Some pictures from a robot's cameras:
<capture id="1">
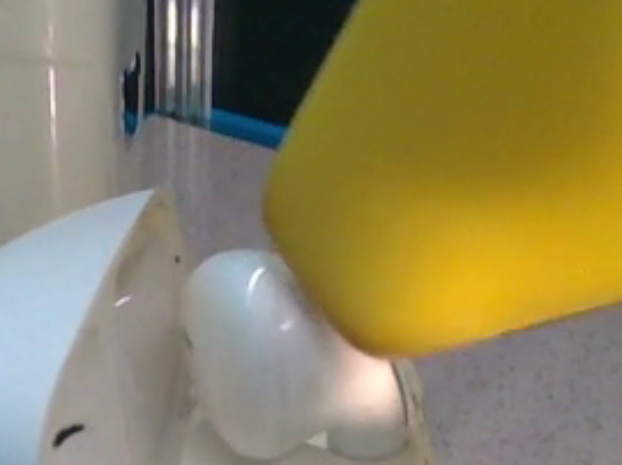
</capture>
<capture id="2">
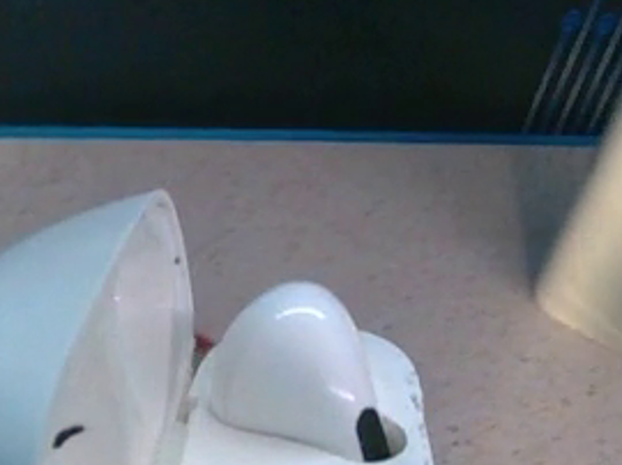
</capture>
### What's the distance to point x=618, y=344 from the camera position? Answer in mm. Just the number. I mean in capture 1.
470

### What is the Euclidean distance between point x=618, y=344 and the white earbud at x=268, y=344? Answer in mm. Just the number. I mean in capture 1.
437

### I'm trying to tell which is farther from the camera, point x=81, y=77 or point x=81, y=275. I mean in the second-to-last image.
point x=81, y=77

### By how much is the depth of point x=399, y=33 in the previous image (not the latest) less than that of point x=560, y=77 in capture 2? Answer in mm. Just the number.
677

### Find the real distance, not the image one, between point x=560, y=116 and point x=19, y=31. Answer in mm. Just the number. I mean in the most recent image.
445

